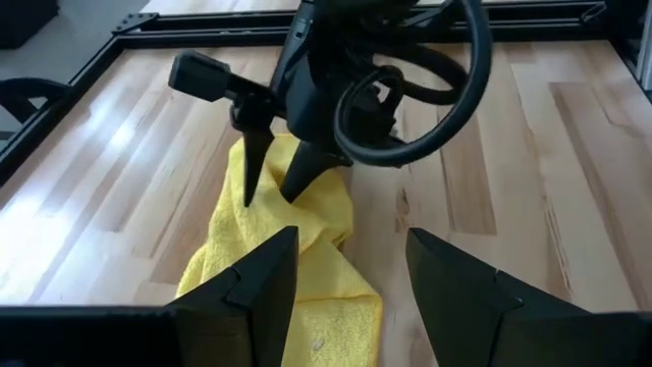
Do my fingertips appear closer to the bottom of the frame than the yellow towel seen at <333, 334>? No
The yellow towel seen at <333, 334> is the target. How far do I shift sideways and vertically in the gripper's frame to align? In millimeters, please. 7 mm to the left, then 134 mm down
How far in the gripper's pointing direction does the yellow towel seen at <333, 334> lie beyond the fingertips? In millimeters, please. Approx. 98 mm
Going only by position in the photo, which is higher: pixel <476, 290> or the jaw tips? The jaw tips
